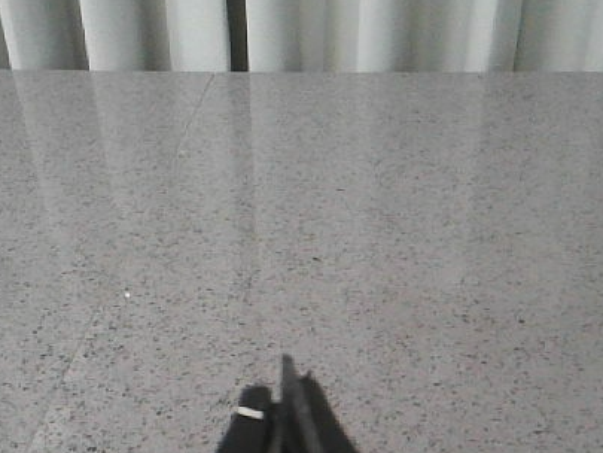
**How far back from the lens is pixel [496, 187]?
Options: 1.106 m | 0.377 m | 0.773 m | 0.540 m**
0.540 m

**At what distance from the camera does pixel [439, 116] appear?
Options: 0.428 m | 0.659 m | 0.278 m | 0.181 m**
0.659 m

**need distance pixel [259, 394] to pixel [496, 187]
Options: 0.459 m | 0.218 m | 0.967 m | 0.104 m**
0.459 m

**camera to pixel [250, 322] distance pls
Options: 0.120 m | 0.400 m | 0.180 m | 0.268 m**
0.400 m

